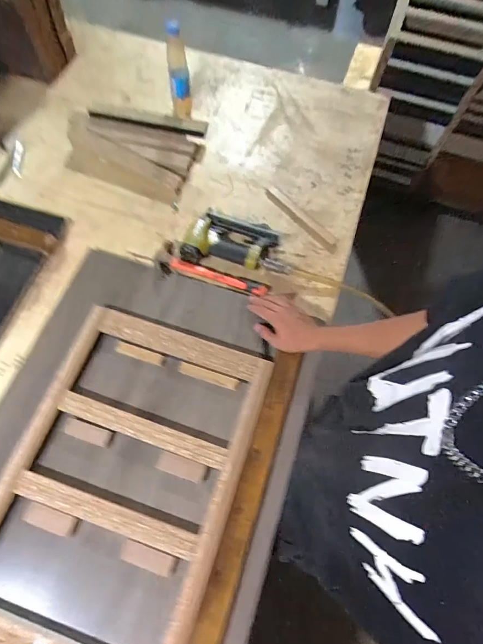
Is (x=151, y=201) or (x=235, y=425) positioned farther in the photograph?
(x=151, y=201)

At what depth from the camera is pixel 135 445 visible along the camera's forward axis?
0.606m

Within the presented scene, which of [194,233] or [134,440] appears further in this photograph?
[194,233]

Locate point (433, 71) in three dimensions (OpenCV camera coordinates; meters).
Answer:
(0.740, -0.958, 1.541)

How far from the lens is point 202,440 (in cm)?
61.2

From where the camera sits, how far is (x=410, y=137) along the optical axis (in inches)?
68.75

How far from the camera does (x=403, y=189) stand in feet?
5.598

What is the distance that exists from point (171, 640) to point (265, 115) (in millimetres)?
1267

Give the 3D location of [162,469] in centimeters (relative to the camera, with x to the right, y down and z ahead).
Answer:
(-13.7, 25.7, 59.7)

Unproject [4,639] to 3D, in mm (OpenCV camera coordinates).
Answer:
(-342, 459, 465)

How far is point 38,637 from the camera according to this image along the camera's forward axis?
47.4cm

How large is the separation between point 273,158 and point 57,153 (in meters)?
0.552

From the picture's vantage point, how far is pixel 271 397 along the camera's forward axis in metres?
0.661

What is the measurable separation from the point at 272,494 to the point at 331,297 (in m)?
0.429

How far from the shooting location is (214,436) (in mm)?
630

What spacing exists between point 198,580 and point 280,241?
0.684m

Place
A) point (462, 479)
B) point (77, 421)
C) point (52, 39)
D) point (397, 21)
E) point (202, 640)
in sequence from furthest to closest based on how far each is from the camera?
point (397, 21)
point (52, 39)
point (77, 421)
point (202, 640)
point (462, 479)

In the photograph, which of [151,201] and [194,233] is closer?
[194,233]

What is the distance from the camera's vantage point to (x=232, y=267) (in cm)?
81.8

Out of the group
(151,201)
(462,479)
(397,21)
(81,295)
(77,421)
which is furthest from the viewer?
(397,21)

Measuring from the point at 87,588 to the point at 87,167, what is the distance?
901mm

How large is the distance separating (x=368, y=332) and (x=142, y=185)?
647mm

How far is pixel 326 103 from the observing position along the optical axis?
1.087 meters
